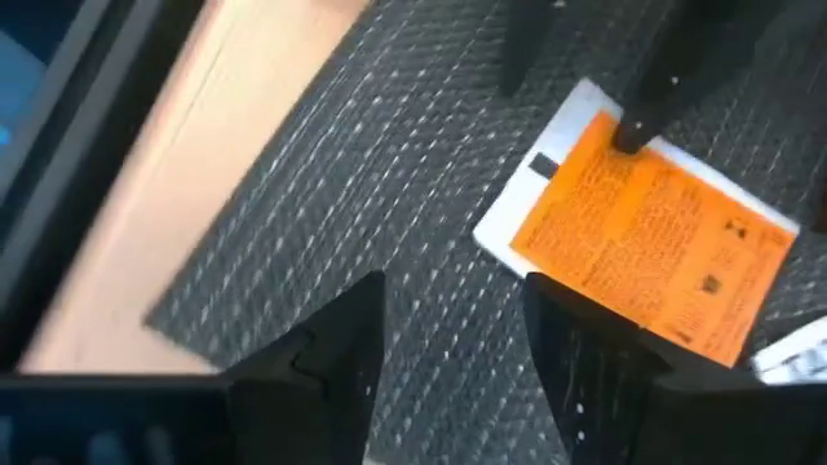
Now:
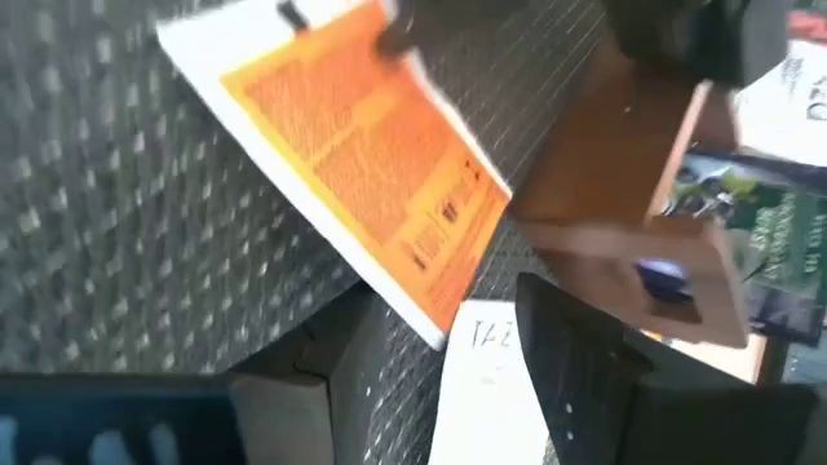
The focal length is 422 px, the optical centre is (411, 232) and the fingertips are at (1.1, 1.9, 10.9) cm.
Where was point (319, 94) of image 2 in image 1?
[575, 224]
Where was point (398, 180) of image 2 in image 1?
[653, 271]
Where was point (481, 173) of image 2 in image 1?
[749, 226]
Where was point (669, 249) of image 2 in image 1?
out of view
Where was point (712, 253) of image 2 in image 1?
out of view
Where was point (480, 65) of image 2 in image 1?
[720, 107]
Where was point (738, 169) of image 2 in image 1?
out of view
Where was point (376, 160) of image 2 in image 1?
[630, 261]
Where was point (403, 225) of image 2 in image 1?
[663, 309]
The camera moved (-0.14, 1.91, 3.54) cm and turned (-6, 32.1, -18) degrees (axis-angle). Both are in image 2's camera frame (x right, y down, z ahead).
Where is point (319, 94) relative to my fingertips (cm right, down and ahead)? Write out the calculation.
Same point in image 1: (575, 224)
Lens distortion: small
Corrected for the turn = (575, 224) rotated by (6, -32.1, 18) degrees = (335, 193)
Parallax in y = 193 - 94 = 99 px
Pixels from centre = 193 - 232 = -39 px
Depth = (focal length * move down - pixels from centre * move ahead) / parallax = (422 * 1.91 - (-39) * 3.54) / 99 = (806.02 - (-138.06)) / 99 = 944.08 / 99 = 9.5 cm
Right of the camera = (x - centre x) * depth / focal length = (319 - 411) * 9.5 / 422 = -2.1 cm
Down from the camera = (y - centre y) * depth / focal length = (94 - 232) * 9.5 / 422 = -3.1 cm
From the fingertips = (right, down, depth) - fingertips = (-2.1, -3.1, 9.5) - (1.1, 1.9, 10.9) = (-3.2, -5.0, -1.4) cm
Between the fingers? no
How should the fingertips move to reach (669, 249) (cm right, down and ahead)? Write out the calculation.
Same point in image 1: out of view, so can't triangulate
Depth ≈ 12.5 cm
Right of the camera = (x - centre x) * depth / focal length = (669 - 411) * 12.5 / 422 = 7.6 cm
Down from the camera = (y - centre y) * depth / focal length = (249 - 232) * 12.5 / 422 = 0.5 cm
From the fingertips = (right, down, depth) - fingertips = (7.6, 0.5, 12.5) - (1.1, 1.9, 10.9) = (6.5, -1.4, 1.6) cm
Between the fingers? no
